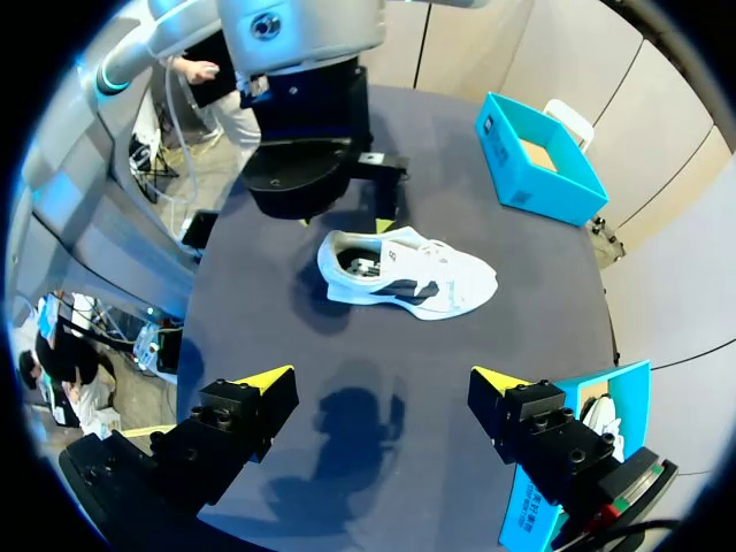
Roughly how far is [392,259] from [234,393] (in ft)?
0.91

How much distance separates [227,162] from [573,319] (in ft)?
7.51

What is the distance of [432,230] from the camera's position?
1.510ft

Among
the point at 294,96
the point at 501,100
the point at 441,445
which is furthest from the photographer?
the point at 501,100

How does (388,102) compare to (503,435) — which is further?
(388,102)

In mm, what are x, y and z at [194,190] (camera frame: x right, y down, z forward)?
(-1506, -739, 1389)

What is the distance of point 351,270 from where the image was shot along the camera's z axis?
36.8 cm

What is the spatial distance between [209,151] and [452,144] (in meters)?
2.22

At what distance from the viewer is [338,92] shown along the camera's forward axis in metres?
0.10

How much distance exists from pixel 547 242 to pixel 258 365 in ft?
2.17

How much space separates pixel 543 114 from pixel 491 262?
2.002 feet

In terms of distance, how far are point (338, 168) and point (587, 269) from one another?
66.0 cm

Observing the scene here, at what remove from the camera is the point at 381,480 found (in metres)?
0.29

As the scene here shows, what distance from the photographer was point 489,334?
15.48 inches

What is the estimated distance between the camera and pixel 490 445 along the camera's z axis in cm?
32.0

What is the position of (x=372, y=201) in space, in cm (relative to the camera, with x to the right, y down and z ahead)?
(-2.4, -16.5, 47.3)

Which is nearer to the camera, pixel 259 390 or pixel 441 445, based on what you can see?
pixel 259 390

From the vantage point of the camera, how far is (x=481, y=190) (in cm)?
51.8

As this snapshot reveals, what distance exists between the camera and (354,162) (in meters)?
0.15

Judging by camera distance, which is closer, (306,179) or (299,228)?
(306,179)

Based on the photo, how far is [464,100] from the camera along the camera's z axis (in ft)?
2.36

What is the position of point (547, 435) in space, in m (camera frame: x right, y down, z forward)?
(0.053, 0.049, 0.053)

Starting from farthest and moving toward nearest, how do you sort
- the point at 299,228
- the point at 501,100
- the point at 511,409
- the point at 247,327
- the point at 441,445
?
1. the point at 501,100
2. the point at 299,228
3. the point at 247,327
4. the point at 441,445
5. the point at 511,409
